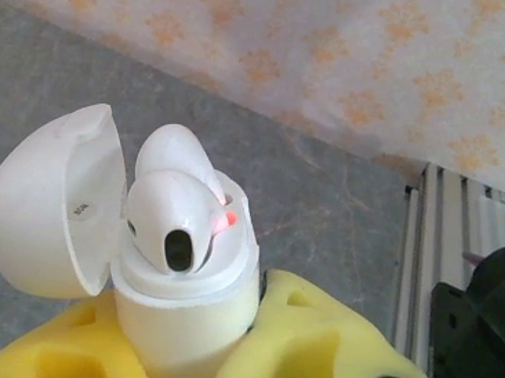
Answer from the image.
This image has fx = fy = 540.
Operator: I'd like the distance from the camera to the white earbud at (175, 215). (Unit: centimetres)
Robot: Its depth is about 6.9 centimetres.
Operator: Let's figure out how wide the white earbud at (175, 215) is. (Unit: centimetres)
Robot: Maybe 1.3 centimetres.
Operator: If you stretched a string from the white earbud at (175, 215) straight to the lid at (55, 195), how long would it be (centimetres)?
Robot: approx 1.5 centimetres
